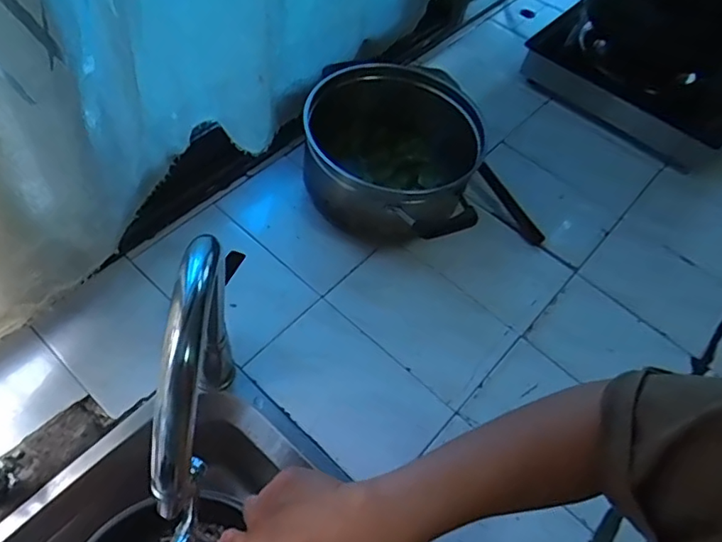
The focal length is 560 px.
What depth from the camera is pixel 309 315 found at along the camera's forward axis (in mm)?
730

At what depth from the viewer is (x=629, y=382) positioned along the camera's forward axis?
41.3 cm

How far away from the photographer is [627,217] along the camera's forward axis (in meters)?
0.911

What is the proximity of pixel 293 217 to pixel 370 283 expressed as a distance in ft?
0.523

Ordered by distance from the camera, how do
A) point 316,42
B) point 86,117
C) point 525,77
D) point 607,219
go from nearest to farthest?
point 86,117
point 316,42
point 607,219
point 525,77

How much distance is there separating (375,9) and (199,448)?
2.278 feet

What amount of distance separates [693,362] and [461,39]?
2.283 ft

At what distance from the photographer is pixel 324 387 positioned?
2.237 feet

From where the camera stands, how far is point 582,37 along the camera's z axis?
3.467ft

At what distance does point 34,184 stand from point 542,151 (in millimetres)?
799

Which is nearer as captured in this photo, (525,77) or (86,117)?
(86,117)

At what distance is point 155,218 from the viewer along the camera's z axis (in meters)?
0.764

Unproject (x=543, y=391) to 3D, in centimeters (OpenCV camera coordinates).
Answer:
(22.7, 15.2, 72.9)

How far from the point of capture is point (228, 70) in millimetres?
643

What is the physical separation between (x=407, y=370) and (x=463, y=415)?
8.5 centimetres

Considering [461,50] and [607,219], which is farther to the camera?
[461,50]

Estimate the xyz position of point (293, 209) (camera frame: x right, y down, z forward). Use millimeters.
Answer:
(-103, -93, 829)

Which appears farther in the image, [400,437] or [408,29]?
[408,29]

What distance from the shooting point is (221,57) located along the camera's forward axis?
2.068 feet

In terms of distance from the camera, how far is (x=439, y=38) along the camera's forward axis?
41.42 inches

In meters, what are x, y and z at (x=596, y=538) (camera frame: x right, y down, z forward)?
(0.255, 0.293, 0.642)

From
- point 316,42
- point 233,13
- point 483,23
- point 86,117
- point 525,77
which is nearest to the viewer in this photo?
point 86,117

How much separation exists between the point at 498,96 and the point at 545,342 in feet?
1.694
